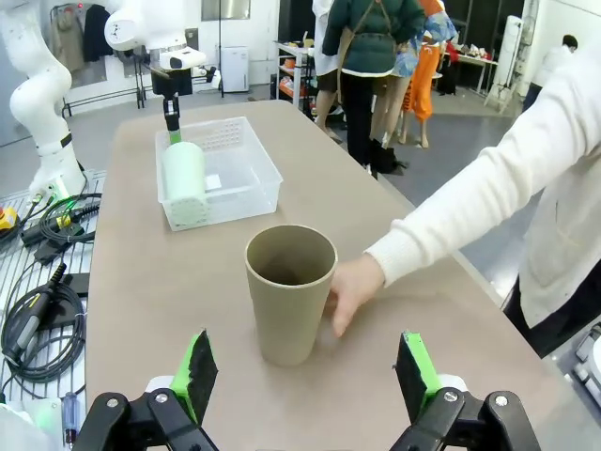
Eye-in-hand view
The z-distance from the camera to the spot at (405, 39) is 1.87 meters.
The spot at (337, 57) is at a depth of 2.03 meters.
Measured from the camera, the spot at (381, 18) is 1.68 meters away.
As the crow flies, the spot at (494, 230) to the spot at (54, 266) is 2.36 meters.
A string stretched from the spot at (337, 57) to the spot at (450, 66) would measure 3.20 meters.
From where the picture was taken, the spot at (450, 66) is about 4.21 meters away.
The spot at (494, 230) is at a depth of 2.06 meters.
